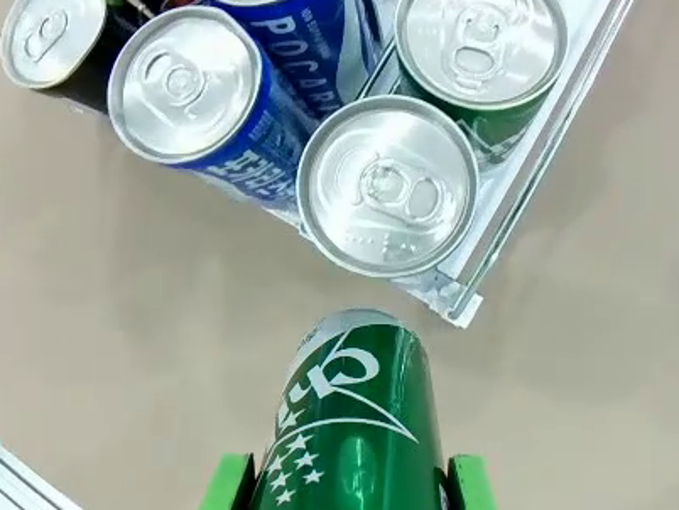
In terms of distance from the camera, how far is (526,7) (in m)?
0.169

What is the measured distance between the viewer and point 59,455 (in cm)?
34.0

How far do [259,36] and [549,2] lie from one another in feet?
0.318

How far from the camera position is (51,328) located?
0.344 m

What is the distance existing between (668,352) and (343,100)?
0.694ft

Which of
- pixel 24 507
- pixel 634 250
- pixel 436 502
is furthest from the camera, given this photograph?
pixel 24 507

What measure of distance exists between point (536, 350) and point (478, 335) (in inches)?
1.23

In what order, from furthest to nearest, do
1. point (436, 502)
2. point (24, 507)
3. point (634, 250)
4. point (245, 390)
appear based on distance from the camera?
point (24, 507)
point (245, 390)
point (634, 250)
point (436, 502)

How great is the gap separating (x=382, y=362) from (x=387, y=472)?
0.167 feet

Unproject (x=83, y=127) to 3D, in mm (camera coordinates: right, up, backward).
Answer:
(-155, 81, -345)

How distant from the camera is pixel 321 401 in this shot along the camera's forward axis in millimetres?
146

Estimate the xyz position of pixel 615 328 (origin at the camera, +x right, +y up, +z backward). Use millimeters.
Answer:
(144, -36, -293)

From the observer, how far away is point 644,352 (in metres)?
0.290

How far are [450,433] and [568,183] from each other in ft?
0.475

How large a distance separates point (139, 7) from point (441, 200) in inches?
6.45

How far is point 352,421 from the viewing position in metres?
0.134

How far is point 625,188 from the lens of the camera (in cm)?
29.5

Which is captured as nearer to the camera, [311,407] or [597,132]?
[311,407]

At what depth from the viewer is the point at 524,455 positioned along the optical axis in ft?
0.978

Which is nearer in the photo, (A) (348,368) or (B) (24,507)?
(A) (348,368)

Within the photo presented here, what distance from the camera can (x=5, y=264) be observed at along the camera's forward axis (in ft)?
1.151

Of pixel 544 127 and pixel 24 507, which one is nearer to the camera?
pixel 544 127

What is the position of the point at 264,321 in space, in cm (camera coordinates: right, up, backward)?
(-4.0, -3.5, -32.2)
